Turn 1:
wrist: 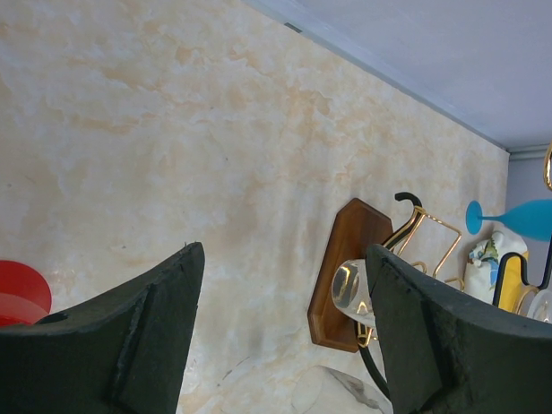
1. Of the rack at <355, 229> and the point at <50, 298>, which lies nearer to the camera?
point at <50, 298>
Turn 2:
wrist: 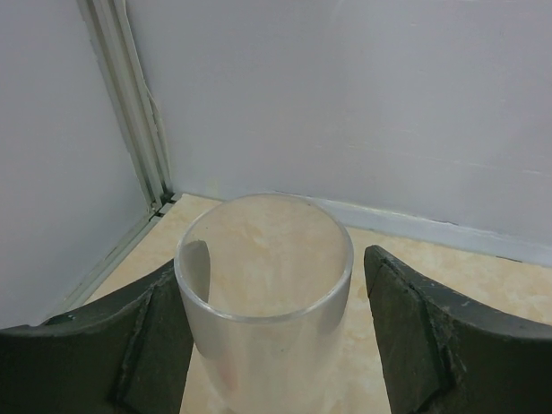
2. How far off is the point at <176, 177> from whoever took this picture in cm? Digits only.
51.2
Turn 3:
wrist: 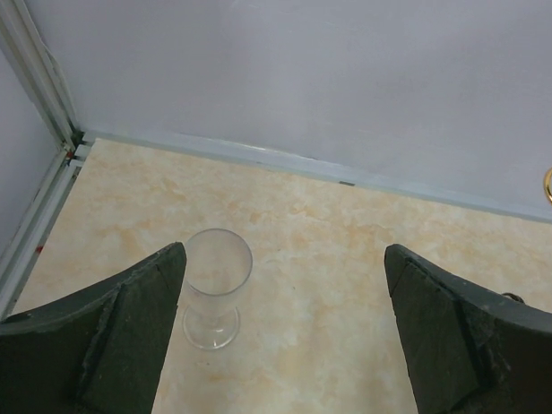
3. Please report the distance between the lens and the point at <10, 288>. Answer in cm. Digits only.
43.1
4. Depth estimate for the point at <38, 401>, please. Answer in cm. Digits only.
6.6
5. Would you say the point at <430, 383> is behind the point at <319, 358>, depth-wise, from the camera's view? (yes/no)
no
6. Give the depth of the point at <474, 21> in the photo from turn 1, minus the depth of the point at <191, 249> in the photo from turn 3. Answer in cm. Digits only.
18.4
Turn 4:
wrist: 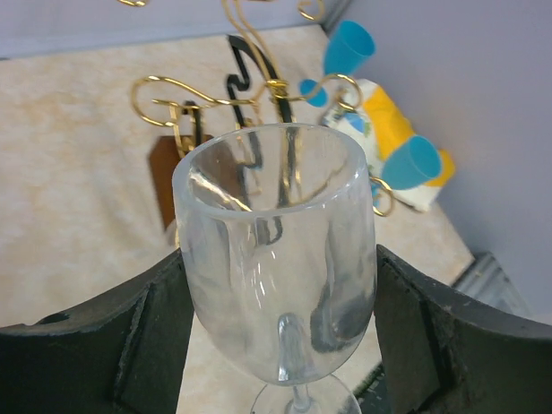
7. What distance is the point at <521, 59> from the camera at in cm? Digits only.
65.6
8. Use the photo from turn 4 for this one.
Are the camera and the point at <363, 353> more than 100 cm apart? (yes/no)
no
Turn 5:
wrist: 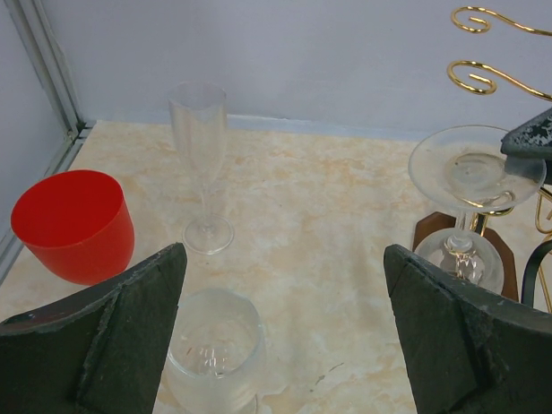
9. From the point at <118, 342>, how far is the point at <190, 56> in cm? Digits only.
58.1
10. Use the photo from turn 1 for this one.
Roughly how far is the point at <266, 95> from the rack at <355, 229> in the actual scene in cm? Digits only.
22.8
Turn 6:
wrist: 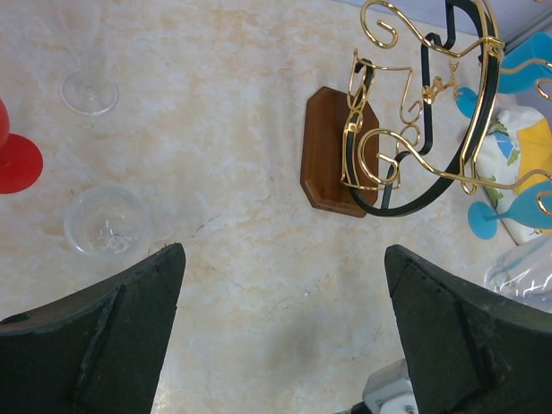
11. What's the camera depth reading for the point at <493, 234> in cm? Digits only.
66.0
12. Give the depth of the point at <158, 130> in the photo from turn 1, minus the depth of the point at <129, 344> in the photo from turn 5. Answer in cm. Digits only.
25.8
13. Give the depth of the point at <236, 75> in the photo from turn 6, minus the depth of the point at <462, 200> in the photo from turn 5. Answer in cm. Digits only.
35.0
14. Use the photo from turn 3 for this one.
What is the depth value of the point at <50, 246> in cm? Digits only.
44.8
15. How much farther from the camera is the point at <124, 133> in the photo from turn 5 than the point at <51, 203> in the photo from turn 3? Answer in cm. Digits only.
11.5
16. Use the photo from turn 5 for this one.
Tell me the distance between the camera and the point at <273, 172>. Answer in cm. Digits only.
57.6
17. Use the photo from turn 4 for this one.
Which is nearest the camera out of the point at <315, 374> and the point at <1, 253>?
point at <315, 374>
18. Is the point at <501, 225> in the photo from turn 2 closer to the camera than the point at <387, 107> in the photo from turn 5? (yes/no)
yes
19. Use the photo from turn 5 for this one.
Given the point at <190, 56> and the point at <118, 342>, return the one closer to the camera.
point at <118, 342>
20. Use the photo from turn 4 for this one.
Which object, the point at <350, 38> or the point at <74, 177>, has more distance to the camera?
point at <350, 38>
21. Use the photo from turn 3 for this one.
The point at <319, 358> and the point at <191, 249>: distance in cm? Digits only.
26.0
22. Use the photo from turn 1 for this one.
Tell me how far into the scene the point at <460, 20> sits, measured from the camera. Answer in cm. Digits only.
44.9
